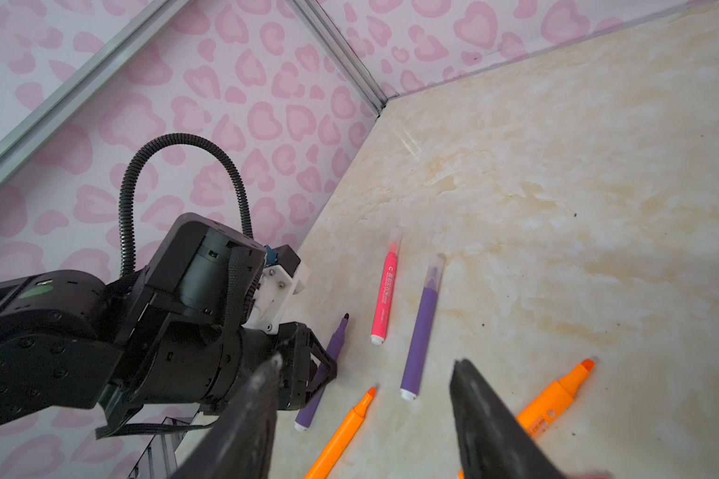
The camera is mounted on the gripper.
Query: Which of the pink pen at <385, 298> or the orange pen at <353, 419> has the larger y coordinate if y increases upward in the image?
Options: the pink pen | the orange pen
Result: the pink pen
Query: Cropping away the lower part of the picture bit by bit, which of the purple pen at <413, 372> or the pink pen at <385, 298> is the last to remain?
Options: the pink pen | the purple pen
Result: the pink pen
